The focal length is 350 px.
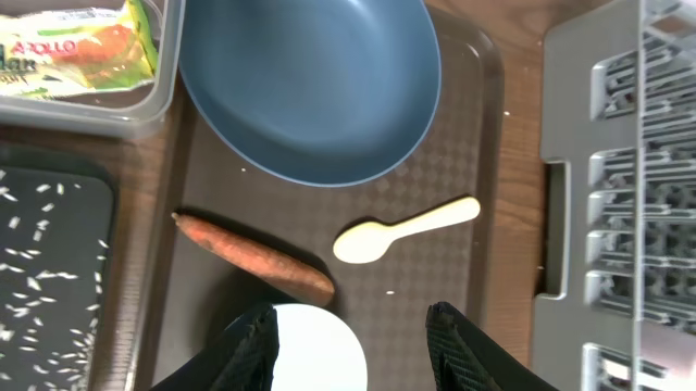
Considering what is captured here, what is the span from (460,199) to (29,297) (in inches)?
13.66

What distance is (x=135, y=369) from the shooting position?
0.243m

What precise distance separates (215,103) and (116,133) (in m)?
0.067

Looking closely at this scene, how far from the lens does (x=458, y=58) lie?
37.0 centimetres

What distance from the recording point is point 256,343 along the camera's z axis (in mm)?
75

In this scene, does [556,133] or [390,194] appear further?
[556,133]

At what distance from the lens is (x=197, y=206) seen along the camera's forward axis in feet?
0.867

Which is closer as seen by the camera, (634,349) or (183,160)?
(183,160)

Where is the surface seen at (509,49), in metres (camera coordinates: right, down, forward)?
(0.182, -0.168, 0.401)

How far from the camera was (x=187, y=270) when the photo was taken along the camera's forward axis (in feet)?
0.851

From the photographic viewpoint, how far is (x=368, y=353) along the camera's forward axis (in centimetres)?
31.4

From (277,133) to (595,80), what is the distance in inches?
13.10

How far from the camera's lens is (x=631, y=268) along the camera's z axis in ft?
1.054

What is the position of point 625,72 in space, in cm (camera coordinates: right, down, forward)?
(27.1, -12.2, 34.4)

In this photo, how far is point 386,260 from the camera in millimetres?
325

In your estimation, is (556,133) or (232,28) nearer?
(232,28)

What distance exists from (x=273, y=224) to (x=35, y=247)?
0.153m
